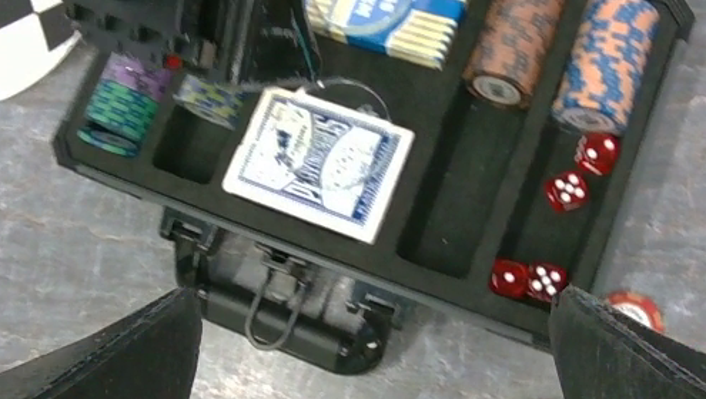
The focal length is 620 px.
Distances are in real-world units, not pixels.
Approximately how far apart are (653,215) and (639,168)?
0.06m

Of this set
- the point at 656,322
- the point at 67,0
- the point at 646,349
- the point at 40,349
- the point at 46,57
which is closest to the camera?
the point at 646,349

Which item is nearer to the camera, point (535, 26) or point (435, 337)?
point (535, 26)

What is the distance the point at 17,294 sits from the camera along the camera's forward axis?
1.397ft

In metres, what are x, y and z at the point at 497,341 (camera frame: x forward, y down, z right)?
(0.360, 0.085, 0.086)

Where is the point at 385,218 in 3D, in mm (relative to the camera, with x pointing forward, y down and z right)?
(333, 11, 18)

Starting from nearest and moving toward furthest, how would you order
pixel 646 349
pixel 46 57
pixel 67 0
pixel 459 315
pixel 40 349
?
pixel 646 349
pixel 67 0
pixel 459 315
pixel 40 349
pixel 46 57

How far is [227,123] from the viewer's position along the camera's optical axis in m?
0.37

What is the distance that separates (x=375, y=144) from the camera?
1.095ft

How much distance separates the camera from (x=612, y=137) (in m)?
0.33

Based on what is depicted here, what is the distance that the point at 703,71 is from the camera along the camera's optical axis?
374 mm

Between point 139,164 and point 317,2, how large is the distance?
14.1cm

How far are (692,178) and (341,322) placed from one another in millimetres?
229

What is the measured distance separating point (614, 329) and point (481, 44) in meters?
0.25

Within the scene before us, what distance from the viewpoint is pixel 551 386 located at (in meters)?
0.35

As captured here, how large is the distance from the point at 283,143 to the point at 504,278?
0.14 meters

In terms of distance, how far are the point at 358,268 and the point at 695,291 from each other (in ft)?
0.65

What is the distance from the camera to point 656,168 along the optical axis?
0.37 m

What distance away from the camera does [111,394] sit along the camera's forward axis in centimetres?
10.1

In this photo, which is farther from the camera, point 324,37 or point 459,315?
point 324,37

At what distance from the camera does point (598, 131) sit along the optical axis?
1.101 ft

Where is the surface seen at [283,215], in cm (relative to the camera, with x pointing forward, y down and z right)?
(34.4, 0.9, -3.8)

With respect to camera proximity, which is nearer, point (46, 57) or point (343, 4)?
point (343, 4)
